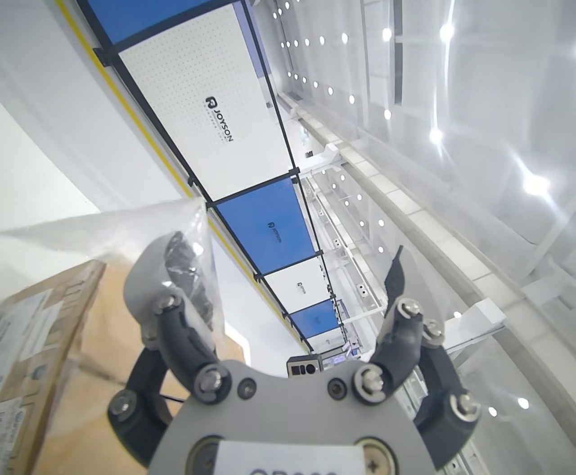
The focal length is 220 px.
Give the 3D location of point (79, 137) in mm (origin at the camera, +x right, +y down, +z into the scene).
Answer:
(-1217, -572, 1146)

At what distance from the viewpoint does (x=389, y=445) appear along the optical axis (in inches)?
1.87

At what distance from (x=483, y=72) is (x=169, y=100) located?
4.86m

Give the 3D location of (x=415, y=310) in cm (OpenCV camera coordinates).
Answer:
(4.7, 2.8, 8.0)

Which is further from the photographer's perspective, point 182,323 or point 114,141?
point 114,141

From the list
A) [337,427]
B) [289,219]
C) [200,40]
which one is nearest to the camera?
[337,427]

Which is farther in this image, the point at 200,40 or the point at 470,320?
the point at 470,320

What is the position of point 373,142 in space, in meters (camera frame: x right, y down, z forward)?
(2.425, -2.843, 6.359)

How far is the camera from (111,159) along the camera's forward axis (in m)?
1.33

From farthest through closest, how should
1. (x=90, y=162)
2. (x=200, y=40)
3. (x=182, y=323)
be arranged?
(x=200, y=40), (x=90, y=162), (x=182, y=323)

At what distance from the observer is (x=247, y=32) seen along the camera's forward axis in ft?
5.22

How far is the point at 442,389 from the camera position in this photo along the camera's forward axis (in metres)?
0.07

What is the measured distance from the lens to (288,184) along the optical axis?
2.46 metres

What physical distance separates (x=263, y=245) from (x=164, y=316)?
289.3 cm

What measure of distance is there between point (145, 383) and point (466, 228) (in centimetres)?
648.0

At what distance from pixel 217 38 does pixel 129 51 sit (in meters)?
0.68

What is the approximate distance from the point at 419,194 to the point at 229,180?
5465 millimetres

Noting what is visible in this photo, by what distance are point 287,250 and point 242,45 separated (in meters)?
2.29

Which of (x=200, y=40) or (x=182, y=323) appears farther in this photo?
(x=200, y=40)

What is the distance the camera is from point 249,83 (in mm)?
1797

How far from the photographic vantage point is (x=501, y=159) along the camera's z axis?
368.9cm

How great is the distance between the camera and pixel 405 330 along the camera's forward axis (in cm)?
7.5

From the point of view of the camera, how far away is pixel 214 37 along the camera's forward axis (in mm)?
1569
